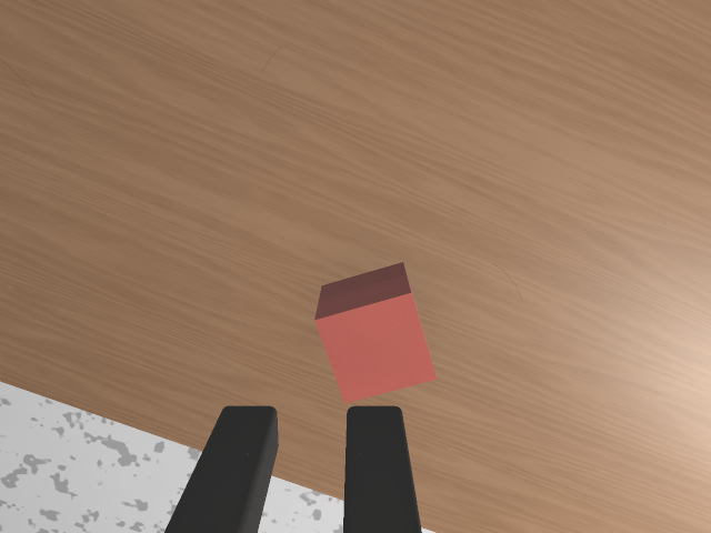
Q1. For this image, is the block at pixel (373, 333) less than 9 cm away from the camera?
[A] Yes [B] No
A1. [B] No

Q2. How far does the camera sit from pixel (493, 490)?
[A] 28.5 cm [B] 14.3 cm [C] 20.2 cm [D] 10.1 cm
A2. [A] 28.5 cm

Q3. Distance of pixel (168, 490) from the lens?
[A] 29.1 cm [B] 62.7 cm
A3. [A] 29.1 cm

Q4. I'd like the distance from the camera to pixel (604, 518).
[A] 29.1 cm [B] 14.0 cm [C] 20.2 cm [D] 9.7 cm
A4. [A] 29.1 cm

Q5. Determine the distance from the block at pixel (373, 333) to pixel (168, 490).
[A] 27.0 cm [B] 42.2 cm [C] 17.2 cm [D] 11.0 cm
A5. [C] 17.2 cm

